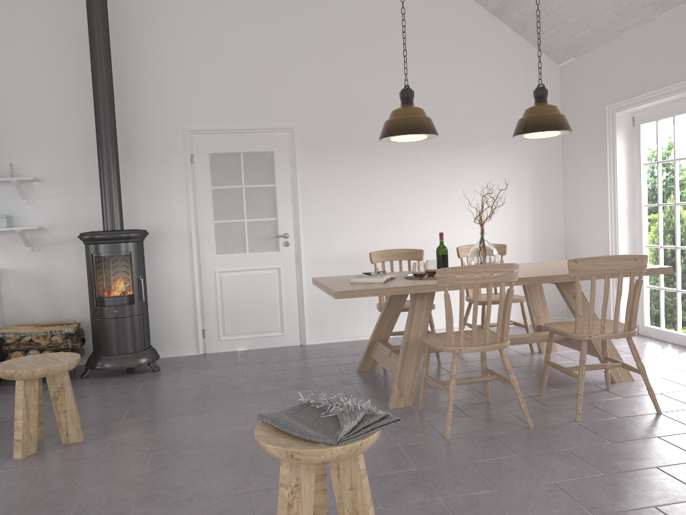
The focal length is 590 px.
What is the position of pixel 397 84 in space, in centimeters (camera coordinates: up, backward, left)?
(168, -576, -53)

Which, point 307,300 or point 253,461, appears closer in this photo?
point 253,461

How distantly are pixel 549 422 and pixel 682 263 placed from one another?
2450 mm

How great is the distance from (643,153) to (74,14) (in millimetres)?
5133

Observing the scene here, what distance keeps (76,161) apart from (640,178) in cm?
499

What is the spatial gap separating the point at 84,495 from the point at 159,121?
11.7 ft

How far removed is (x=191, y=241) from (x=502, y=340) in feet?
10.5

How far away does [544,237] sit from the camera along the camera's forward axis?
6.13 meters

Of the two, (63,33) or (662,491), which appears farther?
(63,33)

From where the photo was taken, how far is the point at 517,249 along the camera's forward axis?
6.08 metres

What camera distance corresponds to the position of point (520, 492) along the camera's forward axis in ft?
8.11

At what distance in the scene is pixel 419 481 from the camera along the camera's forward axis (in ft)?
8.62

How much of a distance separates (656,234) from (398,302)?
8.09ft

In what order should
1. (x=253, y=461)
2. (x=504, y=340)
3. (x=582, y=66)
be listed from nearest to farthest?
1. (x=253, y=461)
2. (x=504, y=340)
3. (x=582, y=66)

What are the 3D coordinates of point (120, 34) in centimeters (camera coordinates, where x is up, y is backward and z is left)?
(197, -526, 197)

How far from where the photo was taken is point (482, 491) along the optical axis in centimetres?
250

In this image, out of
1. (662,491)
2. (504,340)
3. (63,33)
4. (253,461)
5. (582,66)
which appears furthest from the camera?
(582,66)

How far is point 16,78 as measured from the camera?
5.12 m

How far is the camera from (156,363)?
5.25 metres

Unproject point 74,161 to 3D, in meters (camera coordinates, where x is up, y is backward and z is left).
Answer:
(0.85, -5.24, 2.37)

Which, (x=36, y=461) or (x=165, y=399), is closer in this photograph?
(x=36, y=461)

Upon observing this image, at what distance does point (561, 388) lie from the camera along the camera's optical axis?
389cm

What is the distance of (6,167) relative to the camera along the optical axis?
5.14 metres
